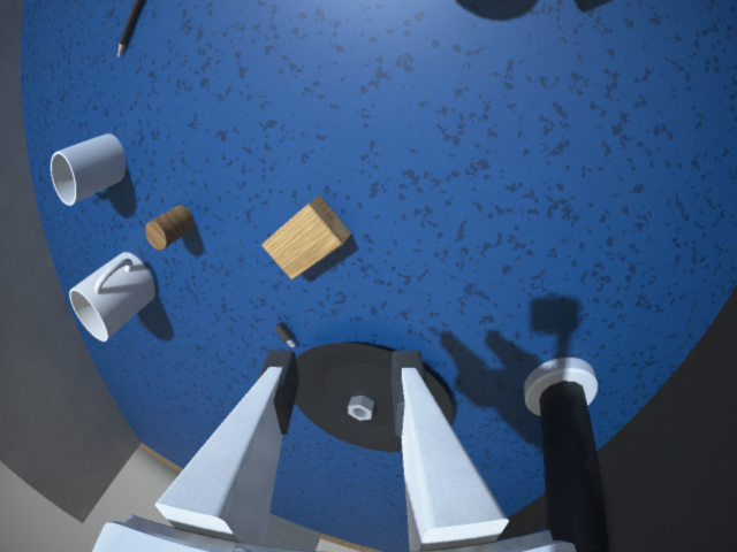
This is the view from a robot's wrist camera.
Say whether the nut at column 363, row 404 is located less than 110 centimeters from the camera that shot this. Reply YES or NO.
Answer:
YES.
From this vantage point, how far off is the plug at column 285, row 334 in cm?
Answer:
41.3
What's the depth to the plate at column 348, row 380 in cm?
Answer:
43.9
